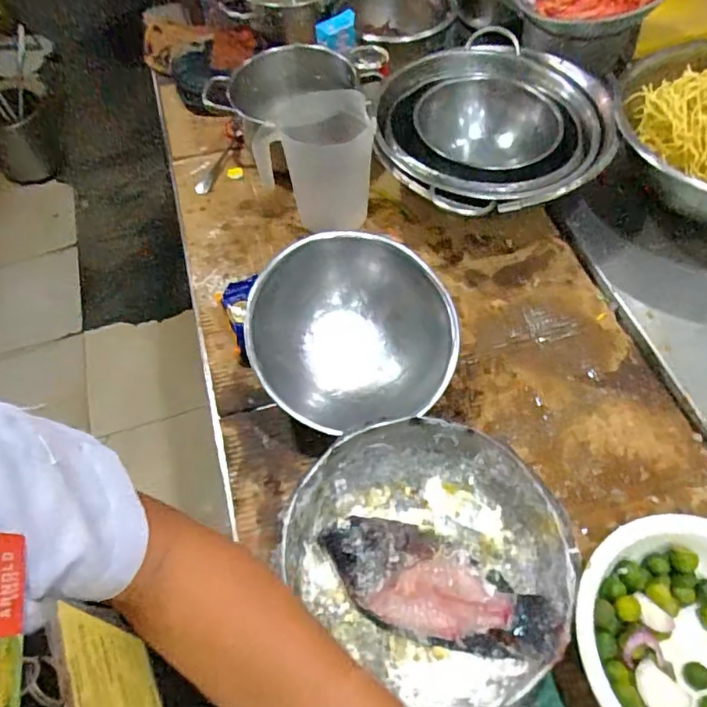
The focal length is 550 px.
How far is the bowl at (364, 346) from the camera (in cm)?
67.7
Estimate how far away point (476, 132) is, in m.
0.784
